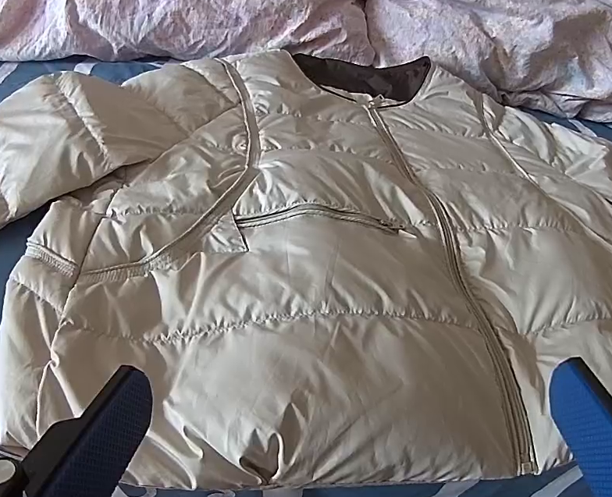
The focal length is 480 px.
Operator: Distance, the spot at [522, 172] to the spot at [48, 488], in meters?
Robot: 0.508 meters
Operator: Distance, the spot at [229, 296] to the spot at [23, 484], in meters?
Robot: 0.205 meters
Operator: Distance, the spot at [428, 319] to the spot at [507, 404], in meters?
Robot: 0.071 meters
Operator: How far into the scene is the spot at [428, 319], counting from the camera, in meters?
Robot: 0.279 meters
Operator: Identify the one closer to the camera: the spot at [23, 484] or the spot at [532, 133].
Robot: the spot at [23, 484]
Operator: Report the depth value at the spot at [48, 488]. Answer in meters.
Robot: 0.067 meters
